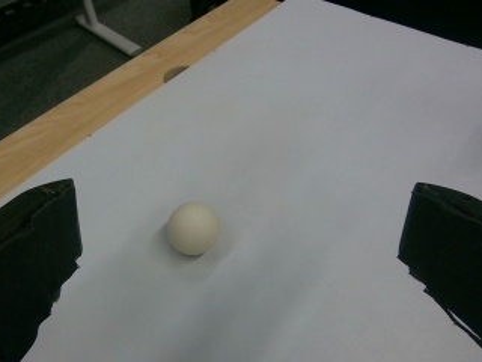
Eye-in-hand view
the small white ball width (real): 4.3 cm.
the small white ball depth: 23.7 cm.
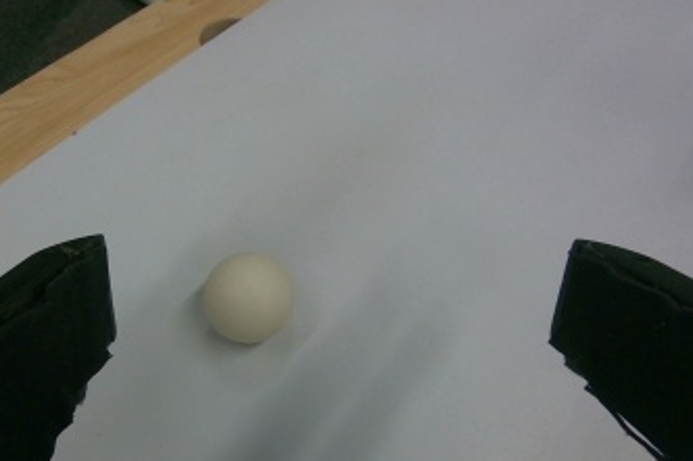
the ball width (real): 4.0 cm.
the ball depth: 18.9 cm.
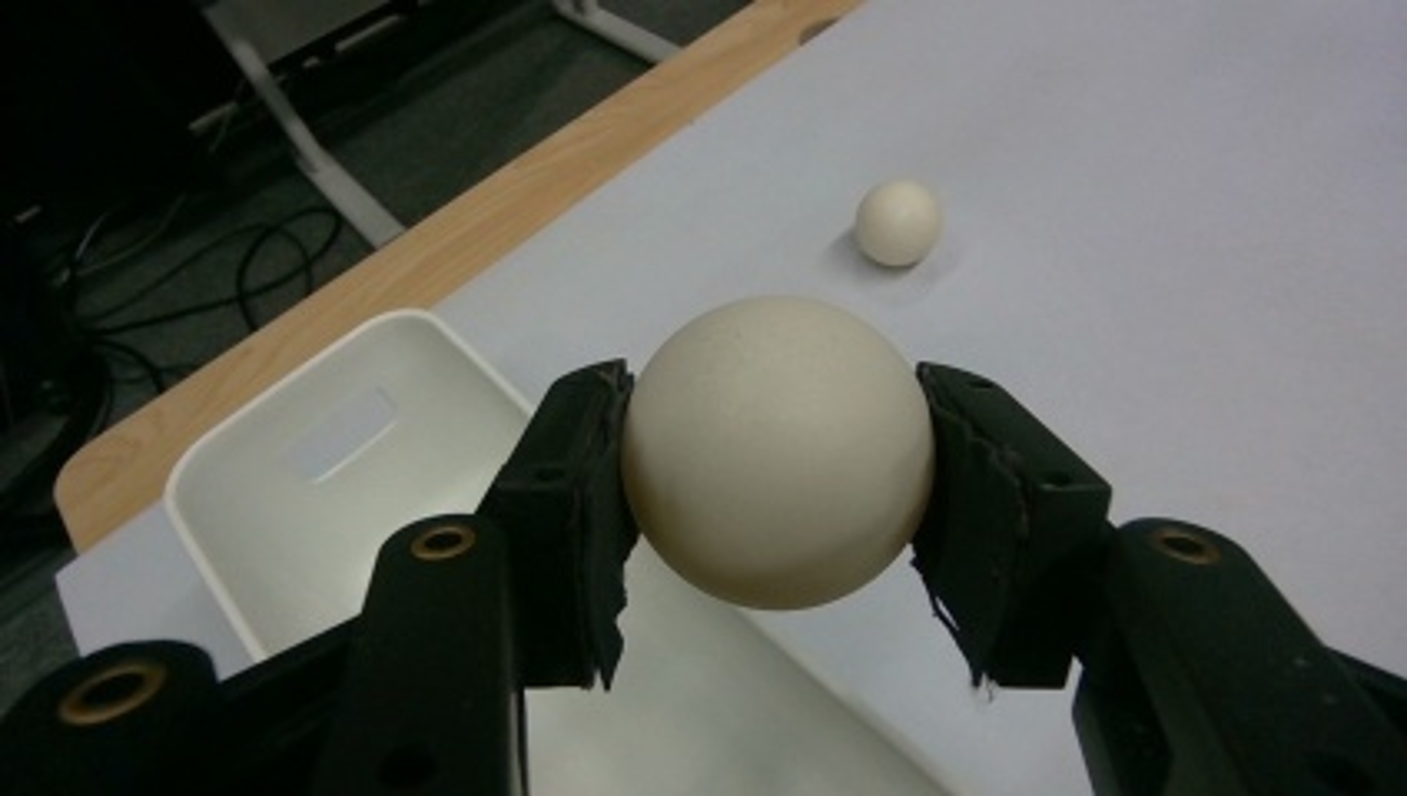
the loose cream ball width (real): 3.9 cm.
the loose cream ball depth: 32.8 cm.
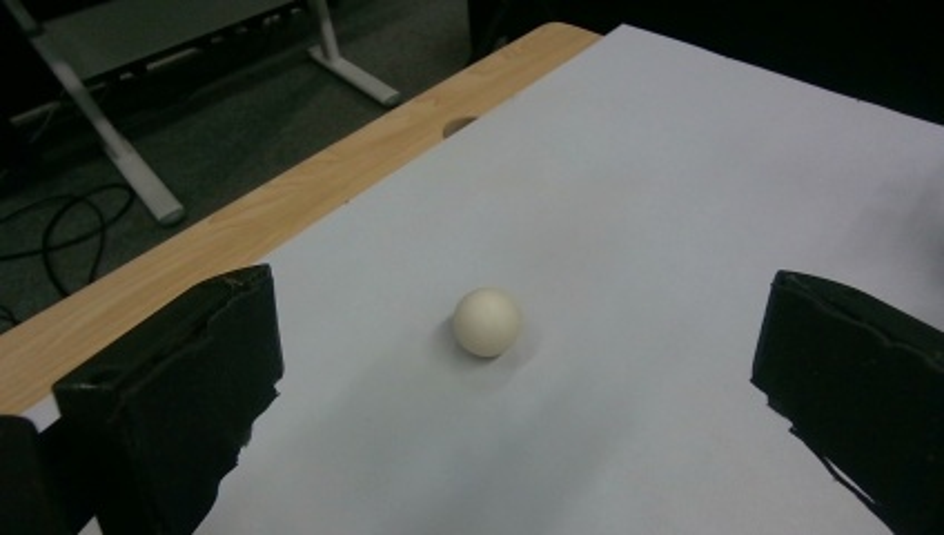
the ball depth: 27.1 cm.
